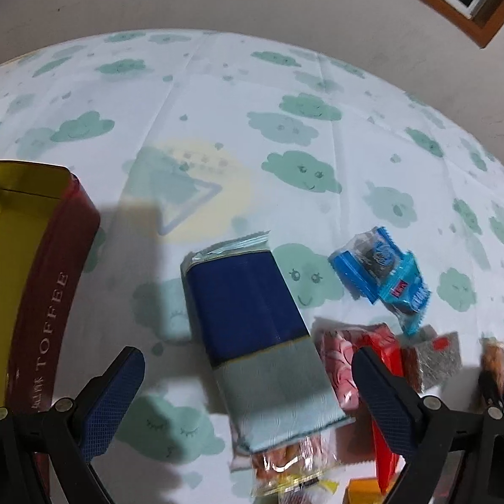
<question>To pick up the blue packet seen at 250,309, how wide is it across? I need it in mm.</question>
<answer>54 millimeters.</answer>
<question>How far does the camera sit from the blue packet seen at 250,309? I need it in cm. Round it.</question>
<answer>14 centimeters.</answer>
